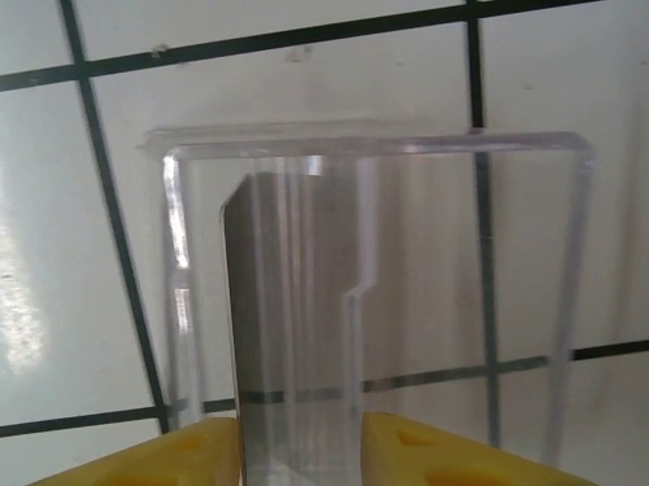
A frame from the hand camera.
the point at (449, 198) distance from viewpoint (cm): 14
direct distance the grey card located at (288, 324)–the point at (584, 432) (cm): 10
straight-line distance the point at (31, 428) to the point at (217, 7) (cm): 13
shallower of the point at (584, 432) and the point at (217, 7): point at (217, 7)
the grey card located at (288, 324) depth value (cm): 14
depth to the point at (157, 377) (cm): 15
